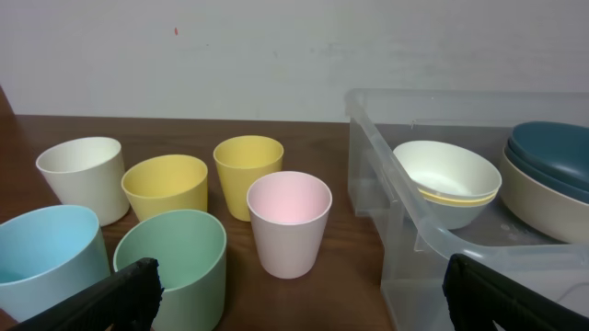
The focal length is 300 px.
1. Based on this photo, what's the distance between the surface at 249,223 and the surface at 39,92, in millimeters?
About 537 mm.
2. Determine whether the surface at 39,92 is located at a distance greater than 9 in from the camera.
Yes.
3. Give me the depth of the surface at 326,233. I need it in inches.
That's 13.5 in.
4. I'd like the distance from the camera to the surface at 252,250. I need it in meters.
Depth: 0.316 m.
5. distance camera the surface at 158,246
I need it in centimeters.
It's roughly 24.6 cm from the lens.
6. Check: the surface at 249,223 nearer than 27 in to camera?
Yes.
